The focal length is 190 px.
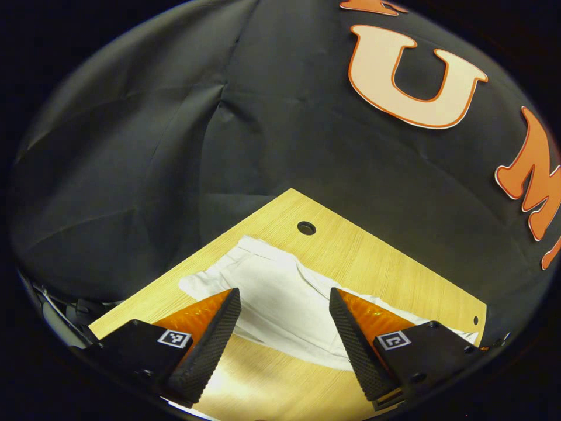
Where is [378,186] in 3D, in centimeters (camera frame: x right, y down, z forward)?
(28.1, -8.1, 48.3)

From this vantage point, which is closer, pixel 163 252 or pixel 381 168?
pixel 381 168

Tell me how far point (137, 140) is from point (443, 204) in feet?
2.842

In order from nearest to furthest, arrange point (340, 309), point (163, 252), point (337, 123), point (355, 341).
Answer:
1. point (355, 341)
2. point (340, 309)
3. point (337, 123)
4. point (163, 252)

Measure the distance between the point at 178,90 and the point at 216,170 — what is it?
1.092ft

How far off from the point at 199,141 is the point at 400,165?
0.588 metres

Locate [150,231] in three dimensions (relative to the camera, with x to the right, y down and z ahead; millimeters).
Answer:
(-490, 88, 577)

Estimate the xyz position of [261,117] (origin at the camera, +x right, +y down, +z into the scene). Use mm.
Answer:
(-59, -315, 497)

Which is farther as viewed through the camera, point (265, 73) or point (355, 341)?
point (265, 73)

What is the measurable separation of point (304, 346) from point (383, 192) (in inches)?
19.41

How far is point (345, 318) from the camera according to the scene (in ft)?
0.306

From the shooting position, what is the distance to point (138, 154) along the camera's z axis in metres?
0.404

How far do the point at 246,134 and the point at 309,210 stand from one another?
361 millimetres

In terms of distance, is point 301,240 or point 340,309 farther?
point 301,240

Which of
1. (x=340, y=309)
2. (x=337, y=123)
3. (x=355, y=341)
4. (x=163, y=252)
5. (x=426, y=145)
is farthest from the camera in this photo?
(x=163, y=252)

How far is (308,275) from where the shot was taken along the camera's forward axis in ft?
1.341

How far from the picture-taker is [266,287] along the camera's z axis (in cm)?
38.1

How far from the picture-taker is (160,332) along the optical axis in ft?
0.193

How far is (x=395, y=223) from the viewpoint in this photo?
51.4cm

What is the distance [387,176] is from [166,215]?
0.734m

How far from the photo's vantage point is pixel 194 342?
0.063 meters

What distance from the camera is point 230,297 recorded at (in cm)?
12.3

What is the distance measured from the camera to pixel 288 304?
0.359m
